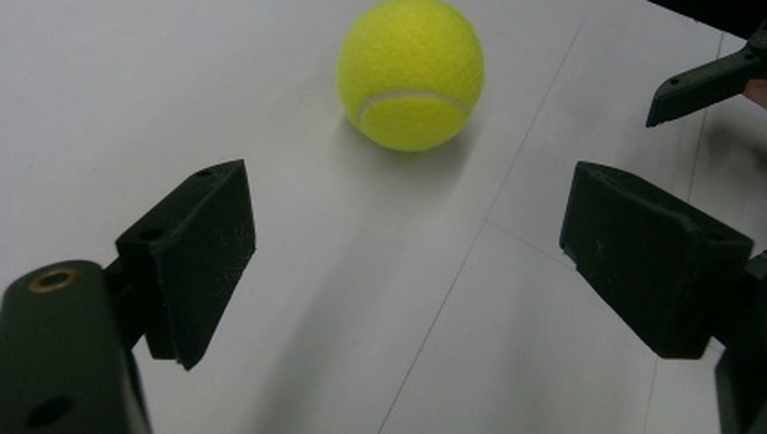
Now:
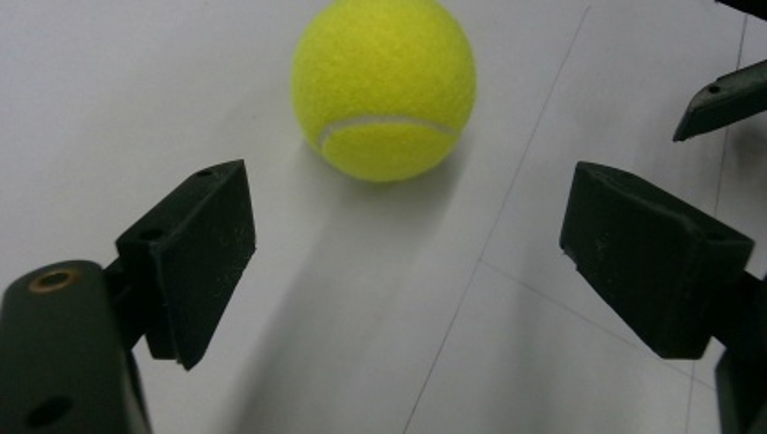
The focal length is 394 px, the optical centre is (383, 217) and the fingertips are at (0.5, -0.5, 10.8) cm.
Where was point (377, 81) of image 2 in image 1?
[408, 63]
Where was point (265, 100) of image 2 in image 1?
[308, 89]
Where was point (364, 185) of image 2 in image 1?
[390, 157]
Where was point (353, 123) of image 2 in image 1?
[388, 97]
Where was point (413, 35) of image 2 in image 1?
[436, 29]
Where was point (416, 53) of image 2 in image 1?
[438, 43]
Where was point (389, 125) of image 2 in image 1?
[416, 98]
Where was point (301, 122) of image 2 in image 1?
[344, 99]
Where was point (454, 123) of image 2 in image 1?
[466, 100]
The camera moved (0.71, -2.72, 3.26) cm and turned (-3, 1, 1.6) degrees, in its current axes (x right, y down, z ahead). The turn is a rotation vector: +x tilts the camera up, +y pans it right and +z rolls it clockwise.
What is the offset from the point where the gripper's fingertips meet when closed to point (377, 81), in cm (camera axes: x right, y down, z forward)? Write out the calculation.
Same point in image 1: (408, 63)
Lens distortion: small
Without the rotation = (408, 63) rotated by (3, -1, -1.6) degrees = (397, 38)
Parallax in y = 38 - 81 = -43 px
Pixels from centre = 38 - 217 = -179 px
Depth = (focal length * move down - pixels from centre * move ahead) / parallax = (394 * (-2.72) - (-179) * 3.26) / (-43) = (-1071.68 - (-583.54)) / (-43) = -488.14 / (-43) = 11.4 cm
Right of the camera = (x - centre x) * depth / focal length = (377 - 383) * 11.4 / 394 = -0.2 cm
Down from the camera = (y - centre y) * depth / focal length = (81 - 217) * 11.4 / 394 = -3.9 cm
From the fingertips = (right, down, depth) - fingertips = (-0.2, -3.9, 11.4) - (0.5, -0.5, 10.8) = (-0.7, -3.4, 0.6) cm
Would the fingertips close on that exact spot? no
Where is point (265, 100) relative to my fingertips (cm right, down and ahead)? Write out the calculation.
Same point in image 1: (308, 89)
Lens distortion: small
Without the rotation = (308, 89) rotated by (3, -1, -1.6) degrees = (295, 68)
Parallax in y = 68 - 100 = -32 px
Pixels from centre = 68 - 217 = -149 px
Depth = (focal length * move down - pixels from centre * move ahead) / parallax = (394 * (-2.72) - (-149) * 3.26) / (-32) = (-1071.68 - (-485.74)) / (-32) = -585.94 / (-32) = 18.3 cm
Right of the camera = (x - centre x) * depth / focal length = (265 - 383) * 18.3 / 394 = -5.5 cm
Down from the camera = (y - centre y) * depth / focal length = (100 - 217) * 18.3 / 394 = -5.4 cm
From the fingertips = (right, down, depth) - fingertips = (-5.5, -5.4, 18.3) - (0.5, -0.5, 10.8) = (-6.0, -4.9, 7.5) cm
Would the fingertips close on that exact spot? no
